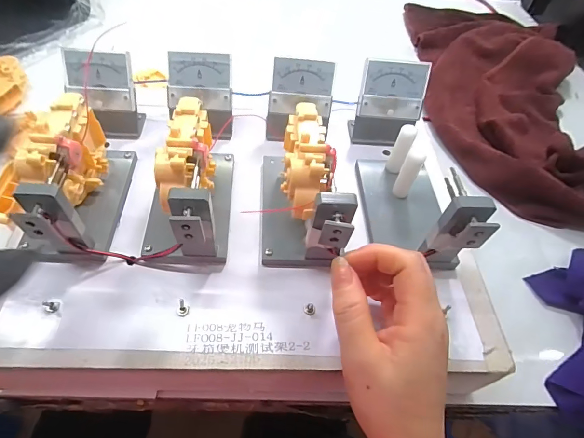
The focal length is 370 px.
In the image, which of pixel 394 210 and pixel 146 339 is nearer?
pixel 146 339

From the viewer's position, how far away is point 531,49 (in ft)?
2.06

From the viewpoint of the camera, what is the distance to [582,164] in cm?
45.9

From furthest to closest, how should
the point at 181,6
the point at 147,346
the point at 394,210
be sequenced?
the point at 181,6 > the point at 394,210 > the point at 147,346

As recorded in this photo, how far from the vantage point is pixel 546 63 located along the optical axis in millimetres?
614

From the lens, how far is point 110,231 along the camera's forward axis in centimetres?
30.1

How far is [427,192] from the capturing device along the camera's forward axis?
1.189 ft

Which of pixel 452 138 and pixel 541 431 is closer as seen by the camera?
pixel 452 138

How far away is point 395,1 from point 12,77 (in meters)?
0.69

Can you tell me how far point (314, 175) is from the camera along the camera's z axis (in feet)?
0.89

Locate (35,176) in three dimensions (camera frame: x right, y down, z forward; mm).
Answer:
(-182, -30, 251)

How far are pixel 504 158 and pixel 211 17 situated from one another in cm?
57.0

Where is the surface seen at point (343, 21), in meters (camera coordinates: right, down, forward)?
(0.098, -0.382, 0.724)

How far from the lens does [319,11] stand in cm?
73.9

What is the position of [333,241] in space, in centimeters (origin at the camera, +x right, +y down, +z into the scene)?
(2.8, 1.5, 25.7)

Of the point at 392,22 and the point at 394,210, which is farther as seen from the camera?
the point at 392,22

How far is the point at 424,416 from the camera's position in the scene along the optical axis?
0.22 m

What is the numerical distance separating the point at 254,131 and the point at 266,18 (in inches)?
16.91

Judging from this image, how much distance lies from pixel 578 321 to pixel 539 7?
67.7 centimetres

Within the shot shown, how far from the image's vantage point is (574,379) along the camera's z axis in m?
0.34

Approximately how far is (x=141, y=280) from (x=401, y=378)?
0.20 metres

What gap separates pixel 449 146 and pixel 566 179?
0.14 meters

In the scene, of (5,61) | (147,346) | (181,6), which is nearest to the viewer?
(147,346)
